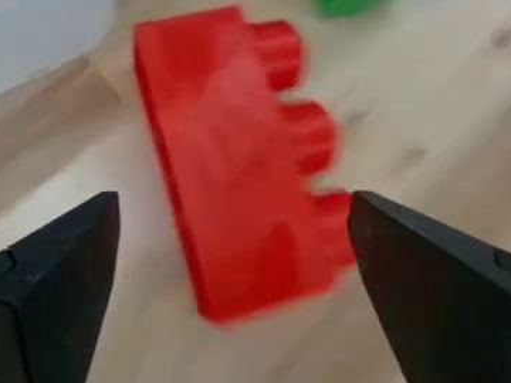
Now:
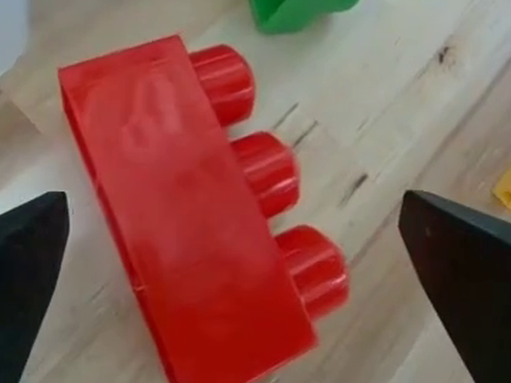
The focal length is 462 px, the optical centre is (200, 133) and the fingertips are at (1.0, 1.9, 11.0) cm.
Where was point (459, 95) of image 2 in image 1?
out of view
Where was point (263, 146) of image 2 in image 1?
[308, 112]
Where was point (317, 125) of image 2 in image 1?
[374, 101]
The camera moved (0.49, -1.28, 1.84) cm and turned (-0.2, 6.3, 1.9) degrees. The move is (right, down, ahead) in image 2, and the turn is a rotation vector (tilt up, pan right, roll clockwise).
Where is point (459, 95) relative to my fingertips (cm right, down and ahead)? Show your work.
In image 1: out of view, so can't triangulate
Depth by eye ≈ 19.3 cm
Right of the camera = (x − centre x) × depth / focal length = (459 − 200) × 19.3 / 462 = 10.8 cm
Down from the camera = (y − centre y) × depth / focal length = (95 − 133) × 19.3 / 462 = -1.6 cm
Offset = (right, down, depth) − fingertips = (10.8, -1.6, 19.3) − (1.0, 1.9, 11.0) = (9.8, -3.5, 8.3) cm
Between the fingers? no
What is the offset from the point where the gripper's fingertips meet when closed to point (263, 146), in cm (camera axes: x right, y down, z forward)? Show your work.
In image 1: (308, 112)
Lens distortion: small
Corrected for the turn = (308, 112) rotated by (0.2, -6.3, -1.9) degrees = (255, 108)
Disparity in y = 108 − 146 = -38 px
Pixels from centre = 108 − 133 = -25 px
Depth = (focal length × move down − pixels from centre × move ahead) / disparity = (462 × (-1.28) − (-25) × 1.84) / (-38) = (-591.36 − (-46)) / (-38) = -545.36 / (-38) = 14.4 cm
Right of the camera = (x − centre x) × depth / focal length = (263 − 200) × 14.4 / 462 = 2.0 cm
Down from the camera = (y − centre y) × depth / focal length = (146 − 133) × 14.4 / 462 = 0.4 cm
Offset = (right, down, depth) − fingertips = (2.0, 0.4, 14.4) − (1.0, 1.9, 11.0) = (1.0, -1.5, 3.4) cm
Between the fingers? no
